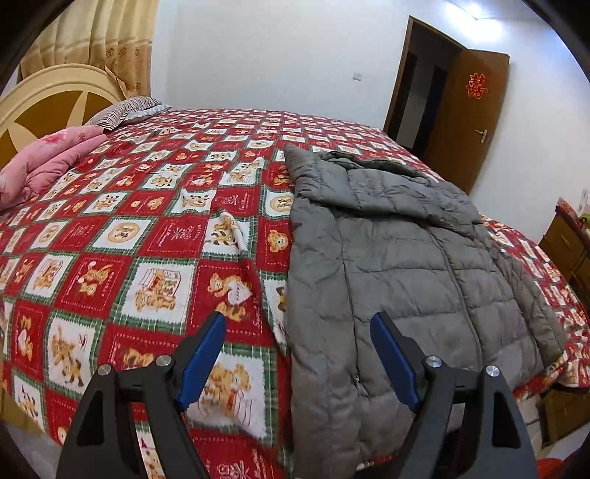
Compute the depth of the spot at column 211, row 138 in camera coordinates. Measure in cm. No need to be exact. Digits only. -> 62
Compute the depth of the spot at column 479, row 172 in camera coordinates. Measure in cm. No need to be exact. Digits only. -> 168
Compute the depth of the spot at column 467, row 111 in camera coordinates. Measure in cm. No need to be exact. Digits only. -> 156
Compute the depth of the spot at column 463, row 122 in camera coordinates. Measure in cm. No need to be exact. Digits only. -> 167
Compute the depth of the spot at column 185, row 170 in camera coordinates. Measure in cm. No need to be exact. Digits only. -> 43
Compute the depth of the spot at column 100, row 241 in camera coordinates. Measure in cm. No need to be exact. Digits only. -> 23
